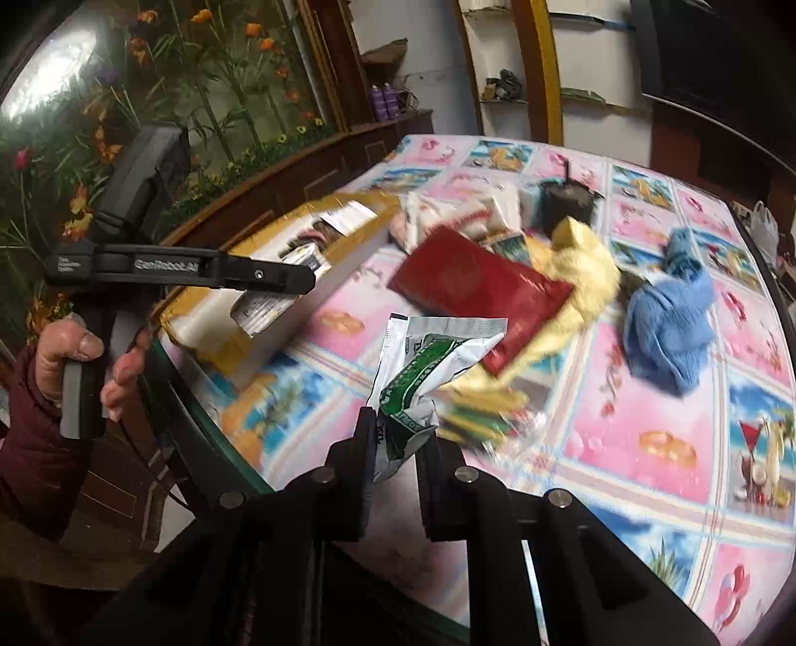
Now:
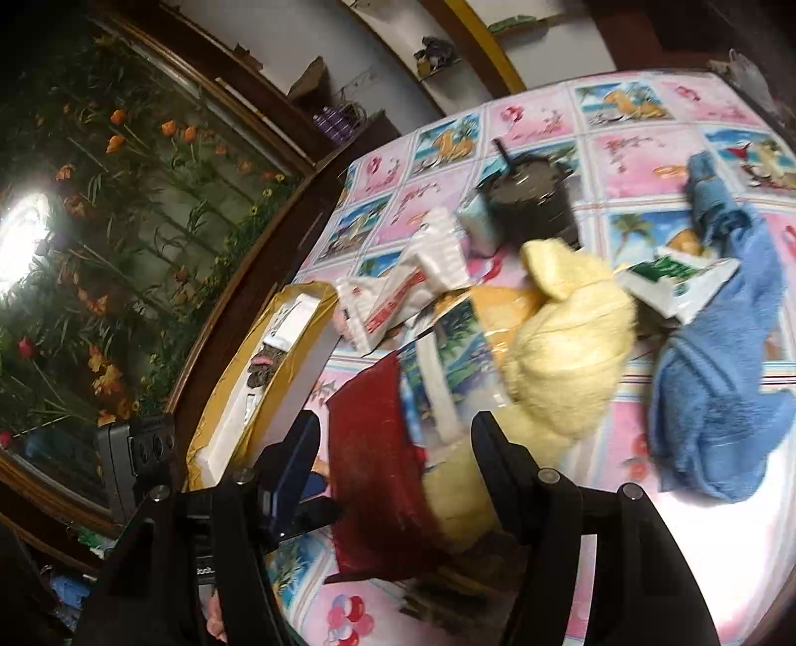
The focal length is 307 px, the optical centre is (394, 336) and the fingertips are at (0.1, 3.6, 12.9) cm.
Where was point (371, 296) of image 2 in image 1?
[435, 214]
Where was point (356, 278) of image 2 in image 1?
[427, 200]
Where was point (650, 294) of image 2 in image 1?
[633, 269]
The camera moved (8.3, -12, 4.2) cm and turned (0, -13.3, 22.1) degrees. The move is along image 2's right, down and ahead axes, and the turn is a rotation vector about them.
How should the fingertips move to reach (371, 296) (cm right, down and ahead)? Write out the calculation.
In image 1: (435, 214)
Lens distortion: too large to triangulate
Estimated depth ≈ 26.4 cm
Right of the camera = (x − centre x) × depth ÷ focal length = (371 − 394) × 26.4 ÷ 307 = -2.0 cm
Down from the camera = (y − centre y) × depth ÷ focal length = (296 − 336) × 26.4 ÷ 307 = -3.4 cm
From the fingertips = (right, down, depth) − fingertips = (-2.0, -3.4, 26.4) − (0.1, 3.6, 12.9) = (-2.1, -7.0, 13.5) cm
Would the fingertips close on that exact spot? no
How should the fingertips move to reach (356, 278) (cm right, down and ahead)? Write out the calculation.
In image 1: (427, 200)
Lens distortion: too large to triangulate
Estimated depth ≈ 27.3 cm
Right of the camera = (x − centre x) × depth ÷ focal length = (356 − 394) × 27.3 ÷ 307 = -3.4 cm
Down from the camera = (y − centre y) × depth ÷ focal length = (278 − 336) × 27.3 ÷ 307 = -5.2 cm
From the fingertips = (right, down, depth) − fingertips = (-3.4, -5.2, 27.3) − (0.1, 3.6, 12.9) = (-3.5, -8.8, 14.4) cm
Would the fingertips close on that exact spot? no
